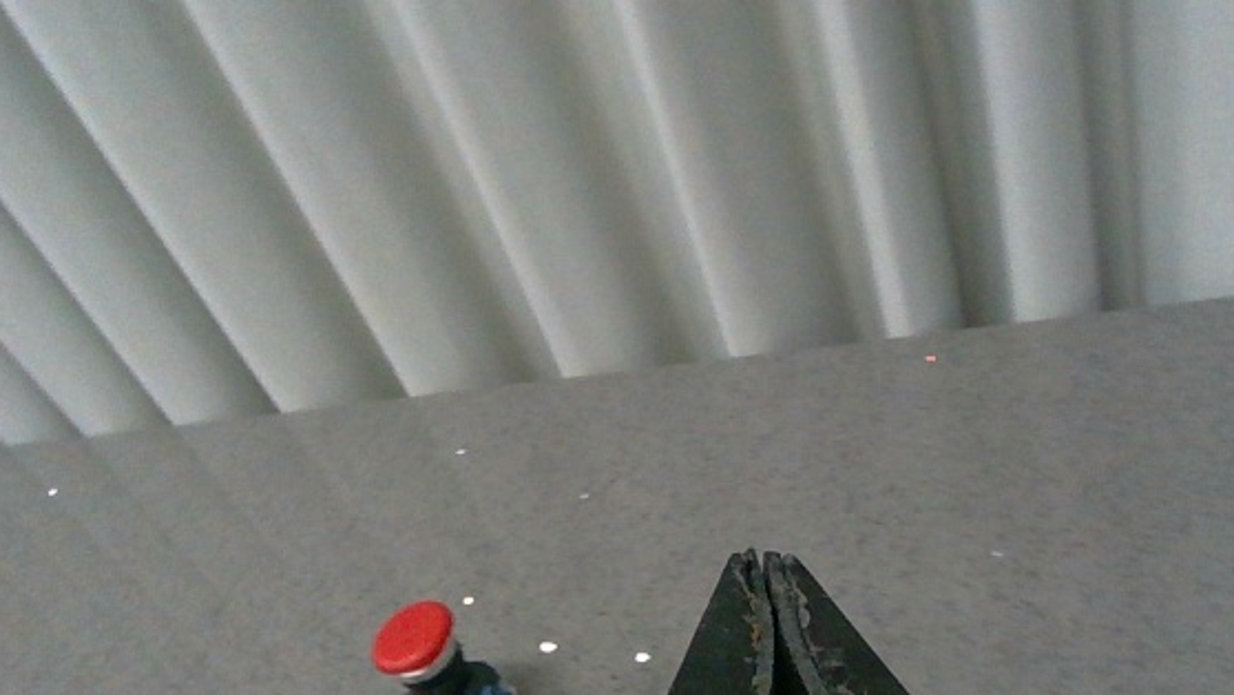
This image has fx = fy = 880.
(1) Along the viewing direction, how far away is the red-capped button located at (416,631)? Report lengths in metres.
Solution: I'd estimate 0.370 m.
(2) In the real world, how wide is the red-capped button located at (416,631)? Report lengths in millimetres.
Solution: roughly 37 mm
